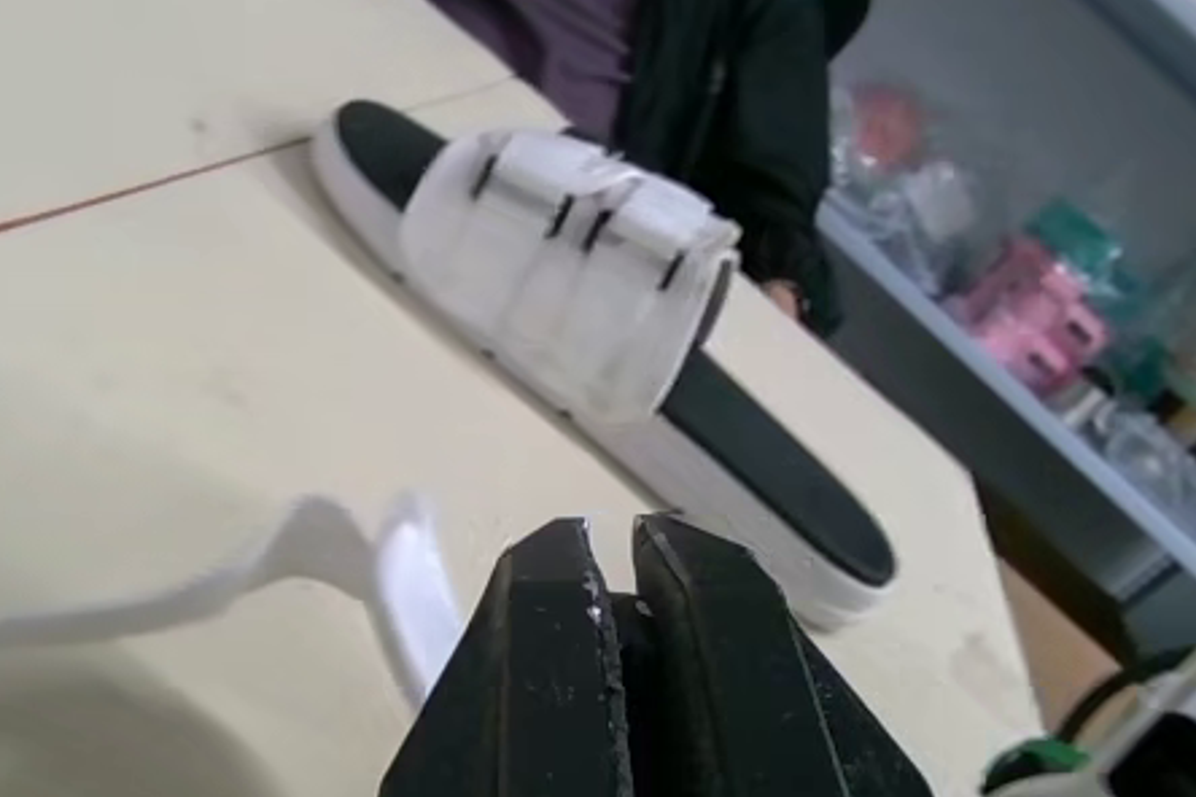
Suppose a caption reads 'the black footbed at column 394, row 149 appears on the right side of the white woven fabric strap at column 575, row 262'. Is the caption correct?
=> No.
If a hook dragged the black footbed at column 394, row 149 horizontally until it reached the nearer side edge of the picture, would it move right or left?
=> Left.
